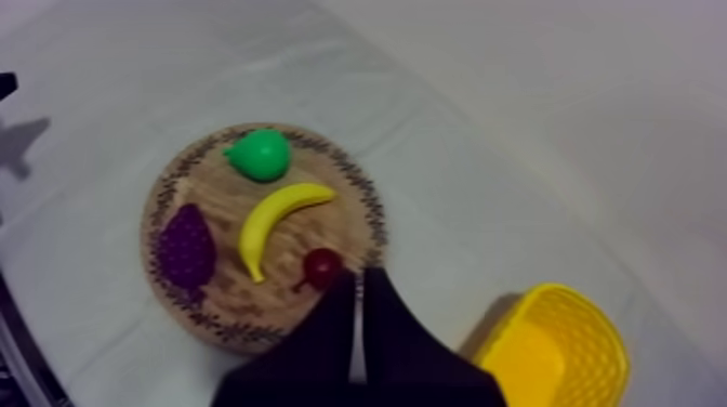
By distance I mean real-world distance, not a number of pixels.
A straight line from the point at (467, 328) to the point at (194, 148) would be 17 inches long.
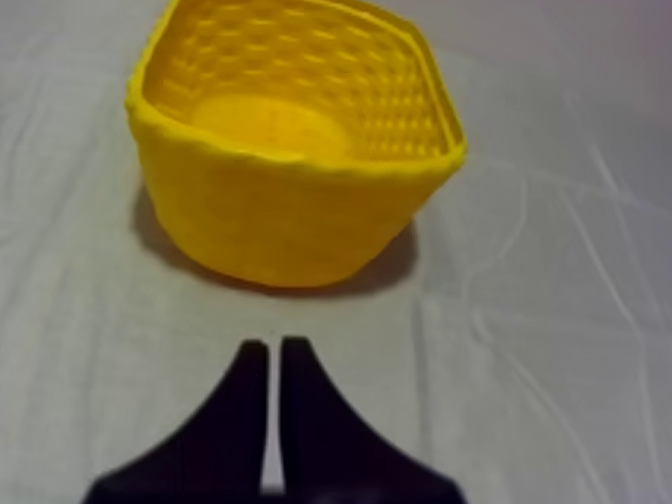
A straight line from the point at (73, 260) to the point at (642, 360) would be 16 inches long.
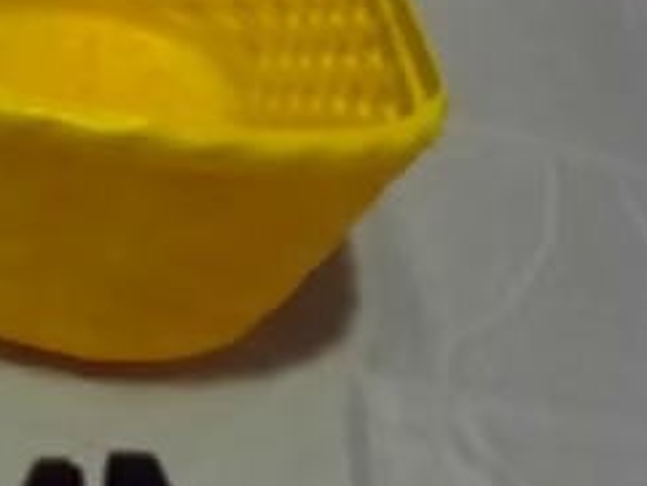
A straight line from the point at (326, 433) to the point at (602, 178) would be 9 inches long.
